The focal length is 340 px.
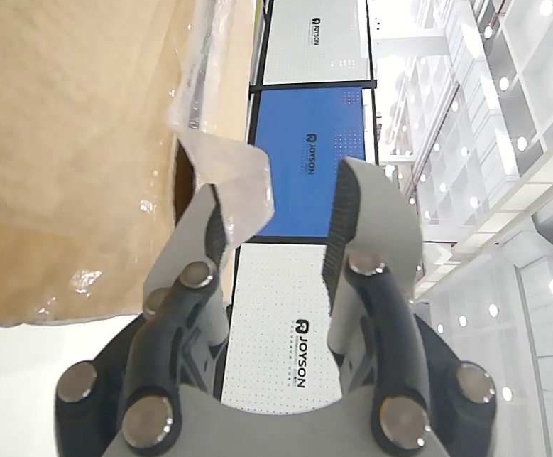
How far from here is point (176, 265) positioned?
99 mm

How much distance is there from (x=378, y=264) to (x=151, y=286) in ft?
0.194

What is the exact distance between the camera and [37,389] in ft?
1.009

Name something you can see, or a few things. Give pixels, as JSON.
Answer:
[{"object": "box", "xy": [26, 46]}]

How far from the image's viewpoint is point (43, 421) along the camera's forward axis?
315 millimetres

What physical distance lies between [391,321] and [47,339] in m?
0.334

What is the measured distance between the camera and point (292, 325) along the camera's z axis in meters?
2.291

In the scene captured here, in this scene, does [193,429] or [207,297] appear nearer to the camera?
[193,429]

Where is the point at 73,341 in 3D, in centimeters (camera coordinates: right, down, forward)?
(-19.1, 10.6, 34.4)

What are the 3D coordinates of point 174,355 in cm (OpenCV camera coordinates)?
(-2.0, 2.5, 7.3)

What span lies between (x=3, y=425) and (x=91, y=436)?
0.292 m

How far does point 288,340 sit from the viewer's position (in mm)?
2268

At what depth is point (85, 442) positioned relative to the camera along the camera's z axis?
6.8 centimetres

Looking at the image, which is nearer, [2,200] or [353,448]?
[353,448]

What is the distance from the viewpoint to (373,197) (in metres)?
0.101

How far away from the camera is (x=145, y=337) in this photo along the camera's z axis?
0.077 m

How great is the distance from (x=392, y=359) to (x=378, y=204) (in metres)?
0.045
